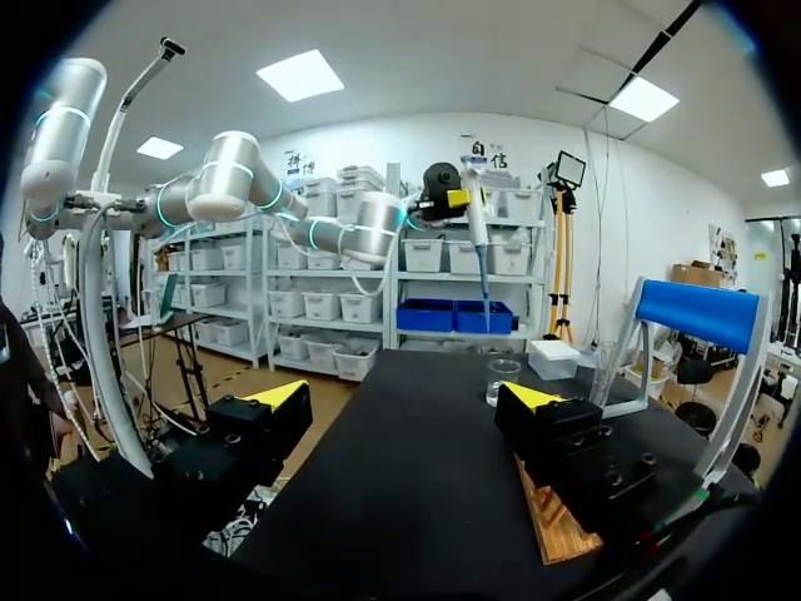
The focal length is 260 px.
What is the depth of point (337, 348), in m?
2.045
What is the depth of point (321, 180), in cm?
198.8
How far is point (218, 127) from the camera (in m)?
2.048
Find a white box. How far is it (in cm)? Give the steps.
Position in the image: (423, 253)
Edge pixels: (406, 256), (441, 256)
Size in the image = 441 - 406 = 35 px
True size: about 24.9 cm
Depth = focal length * true size / size in the image = 260 * 24.9 / 35 = 185.0 cm
